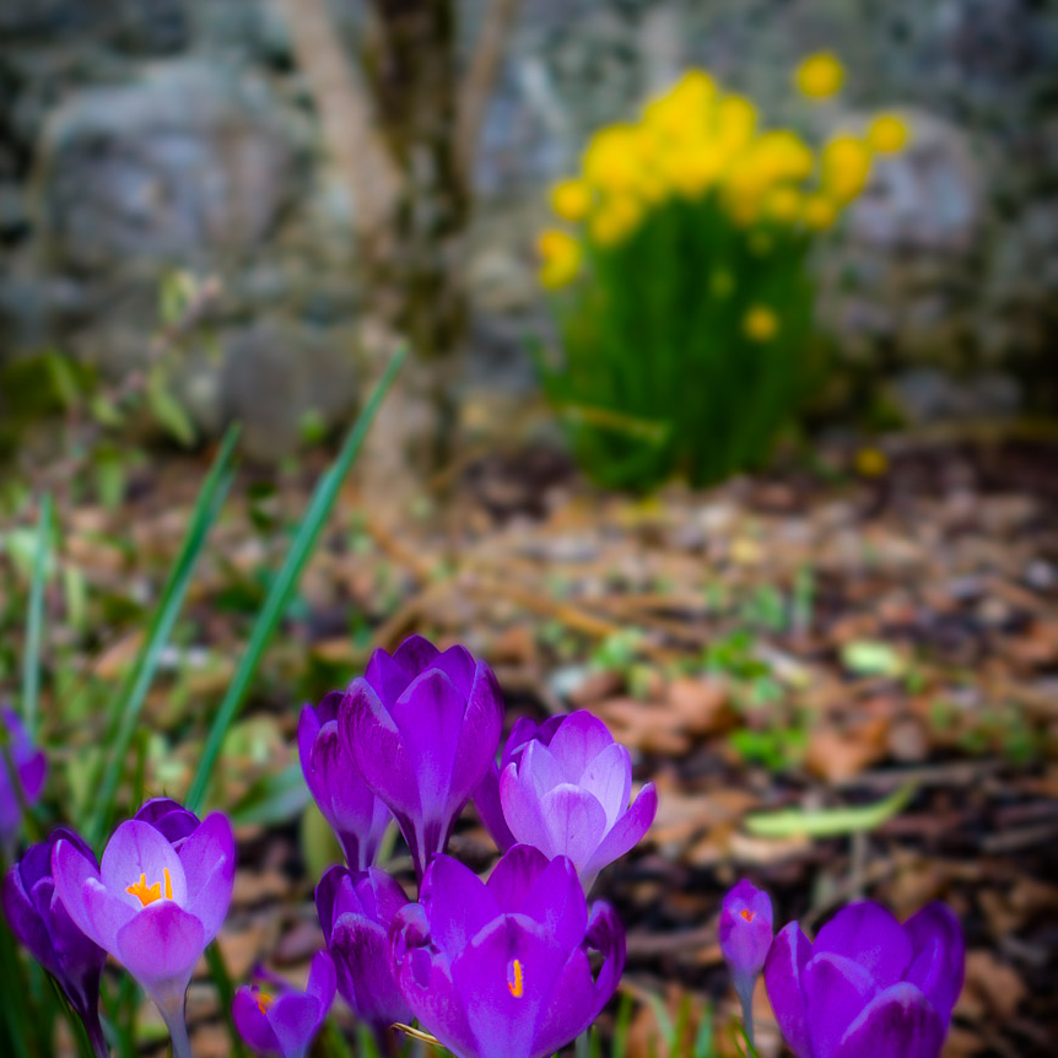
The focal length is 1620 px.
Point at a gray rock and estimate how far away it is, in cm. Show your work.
Location: (166, 168)
Edges: (41, 195), (289, 139)
Apparent size = √((289 − 41)² + (195 − 139)²) = 254 px
Real size ≈ 26.8 cm
Distance = focal length × real size ÷ apparent size = 1620 × 26.8 ÷ 254 = 170.9 cm
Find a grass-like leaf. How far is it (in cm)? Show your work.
Location: (286, 584)
Edges: (187, 805), (400, 349)
Apparent size = √((400 − 187)² + (805 − 349)²) = 503 px
Real size ≈ 15.2 cm
Distance = focal length × real size ÷ apparent size = 1620 × 15.2 ÷ 503 = 49.0 cm
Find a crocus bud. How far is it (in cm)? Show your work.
Location: (424, 737)
Edges: (421, 638), (421, 874)
Apparent size = 874 − 638 = 236 px
Real size ≈ 4.8 cm
Distance = focal length × real size ÷ apparent size = 1620 × 4.8 ÷ 236 = 32.9 cm
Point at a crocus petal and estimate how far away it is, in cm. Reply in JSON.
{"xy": [789, 988], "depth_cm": 31.4}
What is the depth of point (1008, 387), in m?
1.917
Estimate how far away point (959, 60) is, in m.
1.871
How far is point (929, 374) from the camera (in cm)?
189.1
